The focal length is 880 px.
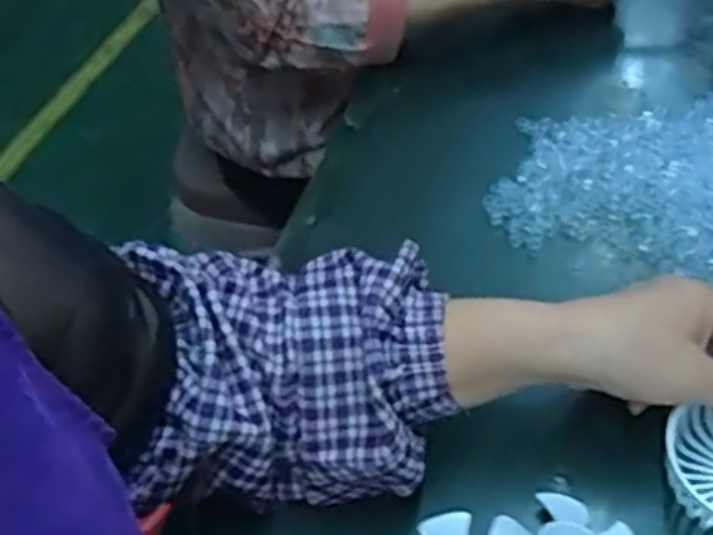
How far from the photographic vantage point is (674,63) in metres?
0.721

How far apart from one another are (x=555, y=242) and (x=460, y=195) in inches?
6.11

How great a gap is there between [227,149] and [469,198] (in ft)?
0.951

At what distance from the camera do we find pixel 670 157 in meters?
0.604

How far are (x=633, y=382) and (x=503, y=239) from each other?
18.9 centimetres

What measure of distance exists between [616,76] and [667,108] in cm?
7.8

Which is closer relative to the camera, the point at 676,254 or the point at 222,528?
the point at 222,528

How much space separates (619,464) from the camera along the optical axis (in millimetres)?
455

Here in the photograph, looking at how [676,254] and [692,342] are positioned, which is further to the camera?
[676,254]

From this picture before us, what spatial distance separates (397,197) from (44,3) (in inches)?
14.52

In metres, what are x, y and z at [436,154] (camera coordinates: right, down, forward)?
(0.068, -0.095, 0.728)

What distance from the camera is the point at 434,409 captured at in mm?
437

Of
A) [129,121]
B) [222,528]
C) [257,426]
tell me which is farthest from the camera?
[129,121]

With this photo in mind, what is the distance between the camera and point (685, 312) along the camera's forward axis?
42.9cm

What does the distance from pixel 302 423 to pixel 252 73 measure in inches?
19.99

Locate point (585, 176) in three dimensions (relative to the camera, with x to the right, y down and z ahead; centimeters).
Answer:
(16.3, -6.5, 60.5)

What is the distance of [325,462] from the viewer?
42.1 centimetres

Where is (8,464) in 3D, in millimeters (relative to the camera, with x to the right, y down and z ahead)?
(-95, 54, 266)

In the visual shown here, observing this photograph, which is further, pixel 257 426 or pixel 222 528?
pixel 222 528

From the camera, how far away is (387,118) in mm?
737

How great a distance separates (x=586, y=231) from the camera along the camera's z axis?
579 mm

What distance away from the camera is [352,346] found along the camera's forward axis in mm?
419

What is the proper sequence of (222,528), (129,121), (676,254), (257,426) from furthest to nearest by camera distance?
(129,121), (676,254), (222,528), (257,426)
